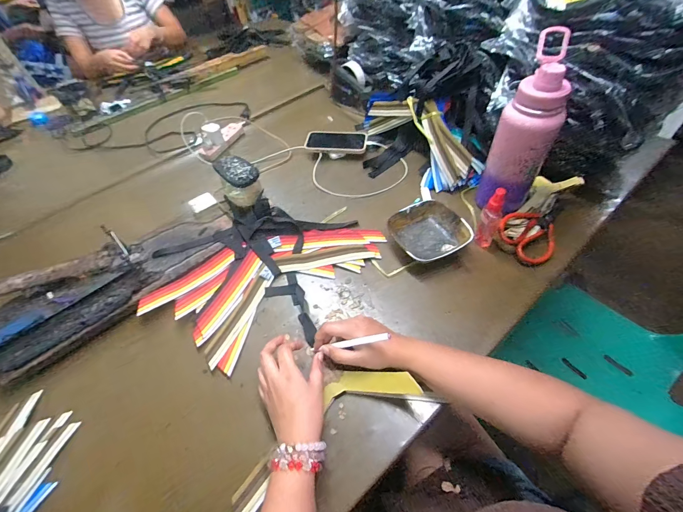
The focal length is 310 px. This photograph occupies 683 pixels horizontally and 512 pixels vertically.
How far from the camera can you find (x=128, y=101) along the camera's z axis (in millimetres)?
1097

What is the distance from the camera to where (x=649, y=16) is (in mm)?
438

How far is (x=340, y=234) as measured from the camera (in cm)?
60.6

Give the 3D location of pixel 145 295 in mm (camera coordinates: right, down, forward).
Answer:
(-343, 69, 539)

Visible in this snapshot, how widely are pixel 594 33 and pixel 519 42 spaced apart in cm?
11.5

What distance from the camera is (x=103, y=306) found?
52.4cm

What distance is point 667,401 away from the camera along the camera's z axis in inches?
25.77

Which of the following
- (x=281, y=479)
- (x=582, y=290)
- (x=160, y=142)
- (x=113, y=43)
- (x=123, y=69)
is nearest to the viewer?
(x=281, y=479)

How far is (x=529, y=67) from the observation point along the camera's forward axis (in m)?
0.550

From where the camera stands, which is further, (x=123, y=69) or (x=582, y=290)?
(x=123, y=69)

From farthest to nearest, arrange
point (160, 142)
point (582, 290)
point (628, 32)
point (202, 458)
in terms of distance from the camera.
point (160, 142)
point (582, 290)
point (628, 32)
point (202, 458)

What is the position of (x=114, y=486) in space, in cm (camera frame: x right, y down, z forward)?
(-28.9, 29.4, 39.2)

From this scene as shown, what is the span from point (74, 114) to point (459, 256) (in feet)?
4.267

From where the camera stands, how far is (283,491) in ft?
1.058

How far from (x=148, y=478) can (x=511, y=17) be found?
0.921 meters

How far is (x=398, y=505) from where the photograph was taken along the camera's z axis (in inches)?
17.39

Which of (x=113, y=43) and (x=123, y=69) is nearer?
(x=123, y=69)

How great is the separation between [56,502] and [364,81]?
1064 mm

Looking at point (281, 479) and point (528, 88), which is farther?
point (528, 88)

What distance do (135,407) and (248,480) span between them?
0.676 ft

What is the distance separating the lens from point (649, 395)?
0.684 meters

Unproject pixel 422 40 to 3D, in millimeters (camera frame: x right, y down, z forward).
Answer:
(197, -528, 754)

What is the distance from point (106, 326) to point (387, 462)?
0.485 meters
